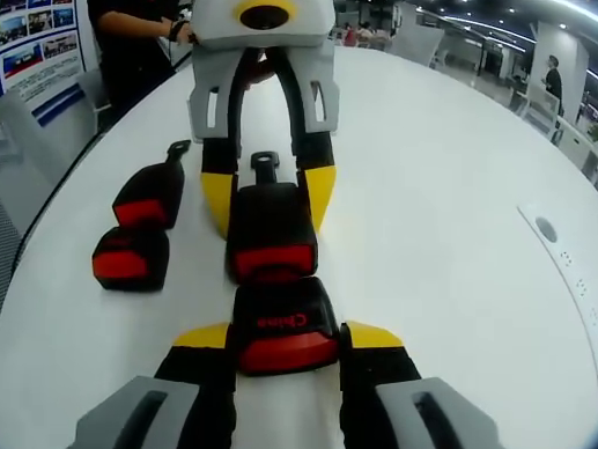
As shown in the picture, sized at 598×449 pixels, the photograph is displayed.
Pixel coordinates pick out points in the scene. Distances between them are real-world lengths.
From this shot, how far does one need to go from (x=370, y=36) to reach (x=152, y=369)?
5256mm

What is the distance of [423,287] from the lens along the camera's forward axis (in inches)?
5.77

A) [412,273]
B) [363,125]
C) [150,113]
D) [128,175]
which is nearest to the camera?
[412,273]

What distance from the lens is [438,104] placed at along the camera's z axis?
45.1 cm

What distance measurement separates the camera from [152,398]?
0.154 feet

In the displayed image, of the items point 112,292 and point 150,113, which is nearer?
point 112,292

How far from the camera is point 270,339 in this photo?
0.10 meters

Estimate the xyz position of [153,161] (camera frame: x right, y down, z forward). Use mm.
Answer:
(-175, -77, 252)

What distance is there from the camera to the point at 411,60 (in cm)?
105.7

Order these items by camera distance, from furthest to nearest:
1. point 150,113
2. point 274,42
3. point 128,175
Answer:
point 150,113
point 128,175
point 274,42

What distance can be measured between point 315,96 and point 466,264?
168 mm

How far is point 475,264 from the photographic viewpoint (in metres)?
0.16

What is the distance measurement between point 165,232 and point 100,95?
2.04 metres

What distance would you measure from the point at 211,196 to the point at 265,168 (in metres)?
0.08

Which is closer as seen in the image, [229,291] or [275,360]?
[275,360]

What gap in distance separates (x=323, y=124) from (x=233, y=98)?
0.06 meters

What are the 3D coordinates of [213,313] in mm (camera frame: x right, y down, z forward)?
(-50, 53, 131)

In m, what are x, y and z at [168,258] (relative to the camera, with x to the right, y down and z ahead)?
(-0.091, 0.024, 0.152)

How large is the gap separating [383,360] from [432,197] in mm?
186

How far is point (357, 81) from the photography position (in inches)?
20.74

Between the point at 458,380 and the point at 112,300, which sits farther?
the point at 112,300

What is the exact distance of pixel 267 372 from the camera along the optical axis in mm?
99

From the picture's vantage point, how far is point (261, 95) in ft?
1.37
